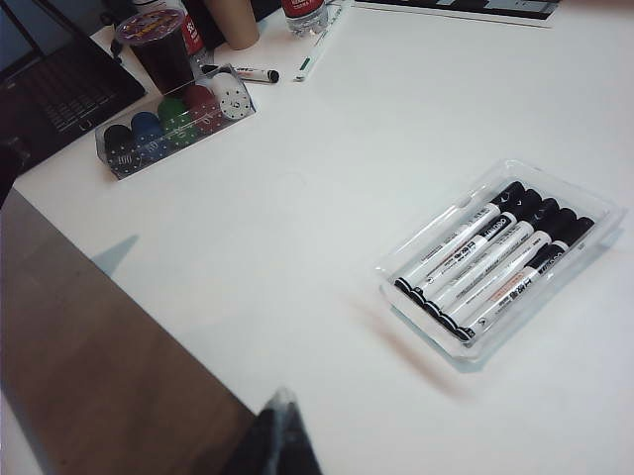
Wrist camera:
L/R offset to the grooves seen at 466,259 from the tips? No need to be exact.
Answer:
12 cm right
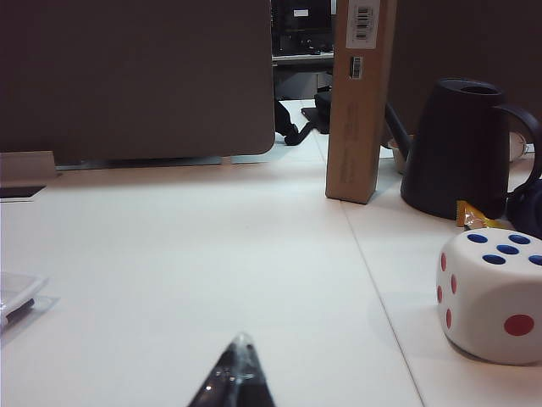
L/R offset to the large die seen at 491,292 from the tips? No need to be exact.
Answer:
17 cm right
